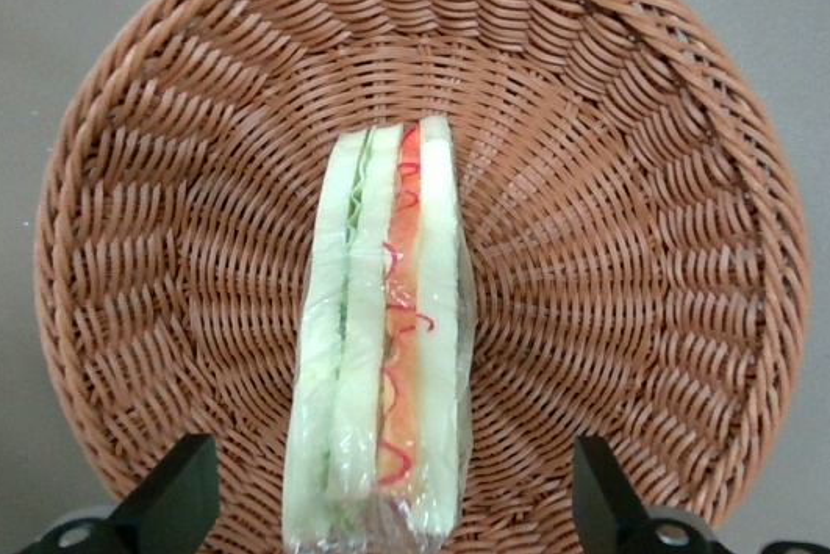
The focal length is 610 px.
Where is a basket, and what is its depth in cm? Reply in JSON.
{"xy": [629, 212], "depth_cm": 25.6}
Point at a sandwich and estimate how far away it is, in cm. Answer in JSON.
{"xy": [379, 366], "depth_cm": 18.1}
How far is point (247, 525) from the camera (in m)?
0.269
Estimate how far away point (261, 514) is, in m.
0.273
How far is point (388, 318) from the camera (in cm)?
18.9
